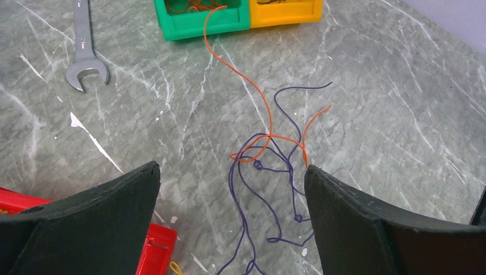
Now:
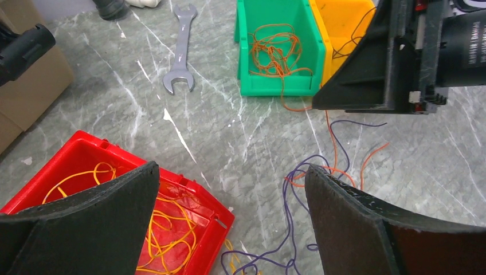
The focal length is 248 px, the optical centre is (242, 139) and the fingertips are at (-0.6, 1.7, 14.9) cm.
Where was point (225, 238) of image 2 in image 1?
[170, 261]
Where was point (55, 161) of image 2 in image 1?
out of view
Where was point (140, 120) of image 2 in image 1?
[38, 133]
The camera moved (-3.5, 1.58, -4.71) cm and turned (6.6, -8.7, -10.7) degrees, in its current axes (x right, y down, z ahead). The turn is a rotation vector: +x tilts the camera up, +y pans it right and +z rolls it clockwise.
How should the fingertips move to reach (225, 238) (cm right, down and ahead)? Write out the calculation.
In image 1: (170, 261)
Lens distortion: small
Without the rotation = (170, 261) rotated by (-6.6, 8.7, 10.7) degrees = (182, 280)
Parallax in x = 182 − 225 = -43 px
Pixels from centre = 182 − 242 = -60 px
Depth = (focal length × move right − pixels from centre × move ahead) / parallax = (248 × (-3.5) − (-60) × (-4.71)) / (-43) = (-868 − 282.6) / (-43) = -1150.6 / (-43) = 26.8 cm
Right of the camera = (x − centre x) × depth / focal length = (225 − 242) × 26.8 / 248 = -1.8 cm
Down from the camera = (y − centre y) × depth / focal length = (238 − 139) × 26.8 / 248 = 10.7 cm
Offset = (right, down, depth) − fingertips = (-1.8, 10.7, 26.8) − (-0.6, 1.7, 14.9) = (-1.2, 9.0, 11.9) cm
Is that point where the fingertips would close? no
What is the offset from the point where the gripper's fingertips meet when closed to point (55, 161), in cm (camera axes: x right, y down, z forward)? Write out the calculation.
In image 1: out of view, so can't triangulate
Estimated depth ≈ 22.8 cm
Right of the camera ≈ -17.4 cm
Down from the camera ≈ 2.1 cm
Offset = (right, down, depth) − fingertips = (-17.4, 2.1, 22.8) − (-0.6, 1.7, 14.9) = (-16.8, 0.4, 7.9) cm
Is that point where the fingertips would close? no
